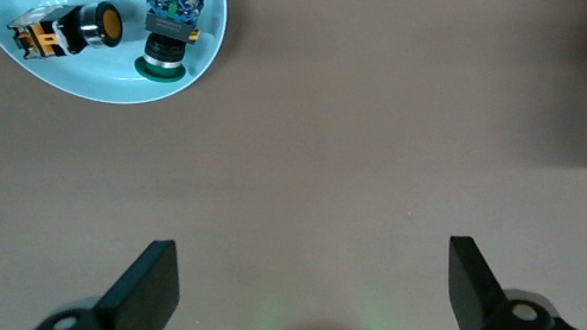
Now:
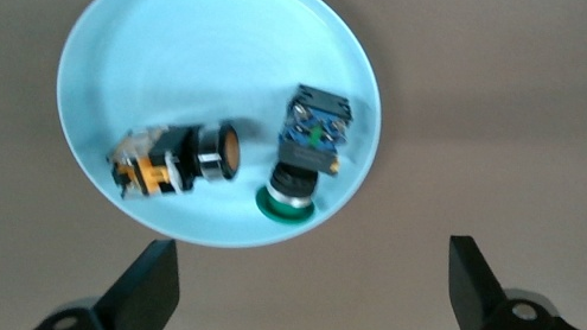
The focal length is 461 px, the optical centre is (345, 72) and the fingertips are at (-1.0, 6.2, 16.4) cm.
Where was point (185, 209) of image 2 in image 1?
[76, 69]
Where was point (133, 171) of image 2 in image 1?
[30, 36]
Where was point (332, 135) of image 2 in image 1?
[186, 10]
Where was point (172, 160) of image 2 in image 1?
[57, 26]
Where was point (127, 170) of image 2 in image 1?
[25, 35]
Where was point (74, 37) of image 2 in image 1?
out of view
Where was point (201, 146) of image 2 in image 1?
[82, 18]
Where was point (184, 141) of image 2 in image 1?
[69, 14]
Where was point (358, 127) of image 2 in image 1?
[215, 7]
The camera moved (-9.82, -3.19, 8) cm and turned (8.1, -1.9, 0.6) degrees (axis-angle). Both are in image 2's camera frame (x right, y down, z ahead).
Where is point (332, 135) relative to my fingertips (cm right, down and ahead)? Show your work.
In image 1: (186, 10)
Lens distortion: small
With the camera's turn undone = (186, 10) rotated by (-8.1, 1.9, -0.6) degrees = (204, 77)
Disparity in x = 204 - 332 = -128 px
Pixels from centre = 204 - 345 = -141 px
Depth = (focal length * move right - pixels from centre * move ahead) / disparity = (461 * (-9.82) - (-141) * 8) / (-128) = (-4527.02 - (-1128)) / (-128) = -3399.02 / (-128) = 26.6 cm
Right of the camera = (x - centre x) * depth / focal length = (332 - 345) * 26.6 / 461 = -0.8 cm
Down from the camera = (y - centre y) * depth / focal length = (135 - 72) * 26.6 / 461 = 3.6 cm
From the fingertips = (right, down, depth) - fingertips = (-0.8, 3.6, 26.6) - (-1.0, 6.2, 16.4) = (0.2, -2.6, 10.2) cm
If I closed now, would that point be between the fingertips? no
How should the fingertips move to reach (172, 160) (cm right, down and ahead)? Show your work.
In image 1: (57, 26)
Lens distortion: small
With the camera's turn undone = (57, 26) rotated by (-8.1, 1.9, -0.6) degrees = (79, 94)
Disparity in x = 79 - 172 = -93 px
Pixels from centre = 79 - 345 = -266 px
Depth = (focal length * move right - pixels from centre * move ahead) / disparity = (461 * (-9.82) - (-266) * 8) / (-93) = (-4527.02 - (-2128)) / (-93) = -2399.02 / (-93) = 25.8 cm
Right of the camera = (x - centre x) * depth / focal length = (172 - 345) * 25.8 / 461 = -9.7 cm
Down from the camera = (y - centre y) * depth / focal length = (160 - 72) * 25.8 / 461 = 4.9 cm
From the fingertips = (right, down, depth) - fingertips = (-9.7, 4.9, 25.8) - (-1.0, 6.2, 16.4) = (-8.7, -1.3, 9.4) cm
If I closed now, would that point be between the fingertips? no
